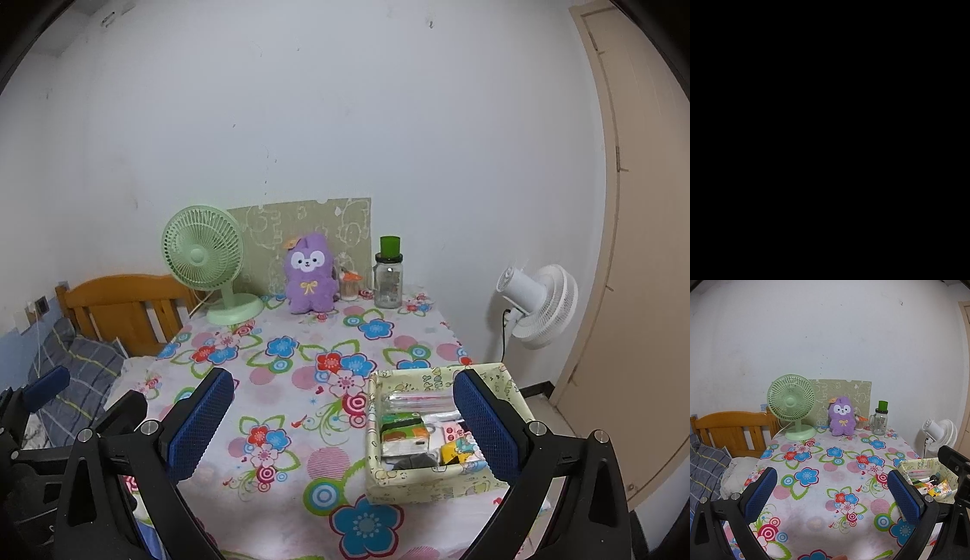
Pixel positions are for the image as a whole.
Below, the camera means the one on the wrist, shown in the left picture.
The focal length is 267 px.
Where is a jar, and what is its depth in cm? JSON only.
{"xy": [389, 280], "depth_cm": 67.9}
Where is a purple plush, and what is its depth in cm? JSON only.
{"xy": [310, 274], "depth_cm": 69.3}
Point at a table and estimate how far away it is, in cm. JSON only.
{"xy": [302, 508], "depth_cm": 24.3}
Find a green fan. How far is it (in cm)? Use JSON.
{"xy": [203, 259], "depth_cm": 54.5}
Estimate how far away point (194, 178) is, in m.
0.672
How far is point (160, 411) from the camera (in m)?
0.376
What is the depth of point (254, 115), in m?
0.608
